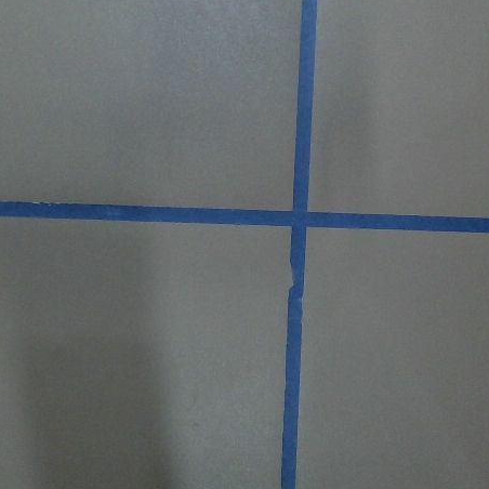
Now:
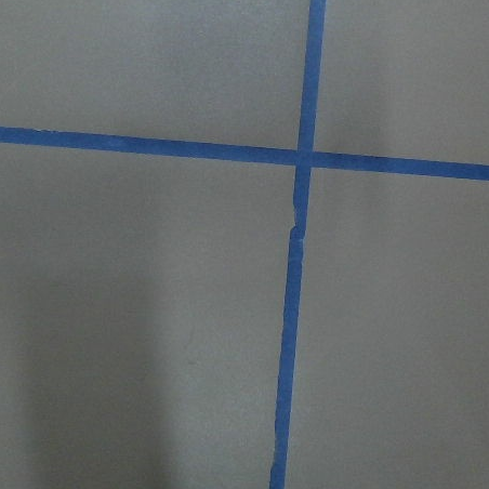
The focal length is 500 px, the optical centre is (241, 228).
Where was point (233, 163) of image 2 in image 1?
[229, 227]
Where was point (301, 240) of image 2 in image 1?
[299, 299]
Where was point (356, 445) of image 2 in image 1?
out of view
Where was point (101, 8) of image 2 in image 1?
[93, 80]
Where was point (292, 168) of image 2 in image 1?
[288, 228]
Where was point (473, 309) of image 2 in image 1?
[472, 360]
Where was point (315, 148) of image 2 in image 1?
[310, 209]
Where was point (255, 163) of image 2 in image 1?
[251, 226]
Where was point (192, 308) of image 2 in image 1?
[194, 371]
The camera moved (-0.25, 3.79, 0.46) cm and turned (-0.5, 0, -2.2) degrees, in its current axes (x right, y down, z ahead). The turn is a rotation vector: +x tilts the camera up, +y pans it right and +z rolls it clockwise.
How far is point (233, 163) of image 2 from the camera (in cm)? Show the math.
Match in image 1: (229, 227)
Lens distortion: small
Without the rotation = (229, 227) rotated by (0.5, 0, 2.2) degrees = (229, 222)
Disparity in y = 222 - 163 = 59 px
Pixels from centre = 222 - 228 = -6 px
Depth = (focal length · move down - pixels from centre · move ahead) / disparity = (500 · 3.79 - (-6) · 0.46) / 59 = (1895 - (-2.76)) / 59 = 1897.76 / 59 = 32.2 cm
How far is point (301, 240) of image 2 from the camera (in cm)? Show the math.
Match in image 1: (299, 299)
Lens distortion: small
Without the rotation = (299, 299) rotated by (0.5, 0, 2.2) degrees = (296, 297)
Disparity in y = 297 - 240 = 57 px
Pixels from centre = 297 - 228 = 69 px
Depth = (focal length · move down - pixels from centre · move ahead) / disparity = (500 · 3.79 - 69 · 0.46) / 57 = (1895 - 31.74) / 57 = 1863.26 / 57 = 32.7 cm
